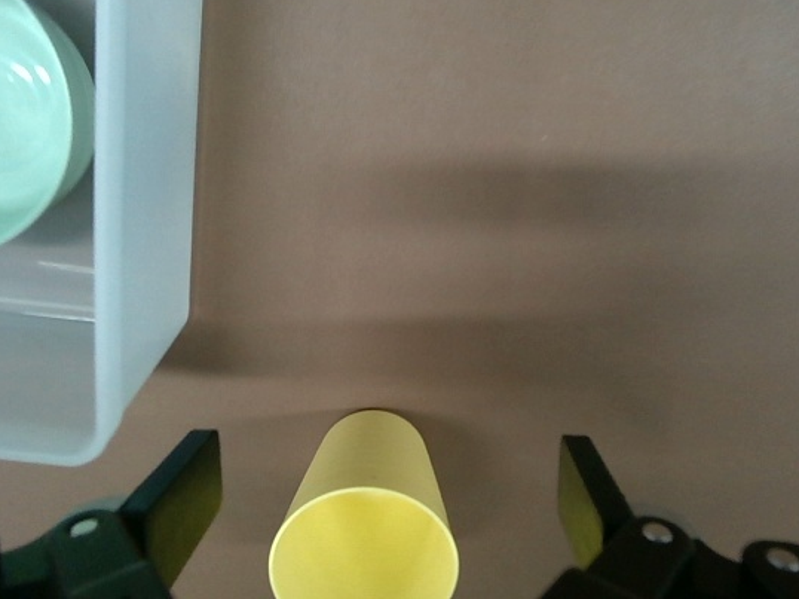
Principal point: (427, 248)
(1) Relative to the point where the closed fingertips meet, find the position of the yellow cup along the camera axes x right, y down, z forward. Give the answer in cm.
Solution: (-2.1, 7.9, 12.5)
